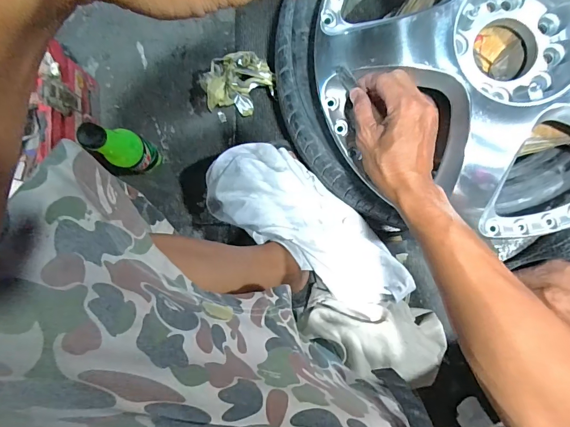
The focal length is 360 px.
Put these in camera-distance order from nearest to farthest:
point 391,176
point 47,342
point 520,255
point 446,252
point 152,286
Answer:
point 47,342 → point 152,286 → point 446,252 → point 391,176 → point 520,255

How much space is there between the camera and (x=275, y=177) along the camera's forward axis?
1.734ft

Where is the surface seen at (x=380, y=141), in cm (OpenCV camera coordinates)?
(9.9, -7.4, 36.7)

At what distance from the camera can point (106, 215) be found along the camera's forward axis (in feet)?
0.721

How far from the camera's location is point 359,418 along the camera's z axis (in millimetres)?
260

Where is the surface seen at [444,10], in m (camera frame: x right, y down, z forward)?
(0.173, -0.220, 0.387)

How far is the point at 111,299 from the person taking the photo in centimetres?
20.9

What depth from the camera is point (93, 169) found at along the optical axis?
21.2 cm

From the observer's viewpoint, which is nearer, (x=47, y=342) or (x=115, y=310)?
(x=47, y=342)

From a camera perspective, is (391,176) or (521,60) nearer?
(391,176)

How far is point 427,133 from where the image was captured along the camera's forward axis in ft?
1.180

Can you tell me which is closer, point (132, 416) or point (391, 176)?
point (132, 416)

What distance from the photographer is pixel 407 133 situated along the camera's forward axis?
351mm

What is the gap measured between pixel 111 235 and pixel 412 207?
0.853ft

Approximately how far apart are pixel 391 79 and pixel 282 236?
0.241 meters

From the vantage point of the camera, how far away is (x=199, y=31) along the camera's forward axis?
63.2 cm

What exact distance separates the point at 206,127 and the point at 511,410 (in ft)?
1.863

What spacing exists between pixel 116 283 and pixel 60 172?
0.074 metres

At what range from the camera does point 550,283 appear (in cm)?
53.7

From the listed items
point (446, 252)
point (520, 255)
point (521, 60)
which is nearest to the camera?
point (446, 252)

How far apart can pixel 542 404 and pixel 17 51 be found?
0.351 metres

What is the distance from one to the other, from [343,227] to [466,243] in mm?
231

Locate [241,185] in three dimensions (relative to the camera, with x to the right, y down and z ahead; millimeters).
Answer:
(-64, -41, 525)
